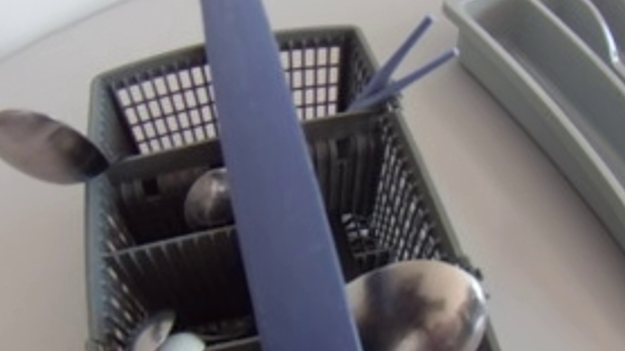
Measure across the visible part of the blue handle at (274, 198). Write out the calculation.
Real size ≈ 1.7 cm
Opposite edges: (234, 209), (318, 187)
Size in pixels = sqrt((318 - 234)^2 + (209 - 187)^2) = 87 px
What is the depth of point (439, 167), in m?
0.36
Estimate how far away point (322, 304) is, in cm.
9.1
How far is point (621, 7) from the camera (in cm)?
41.5
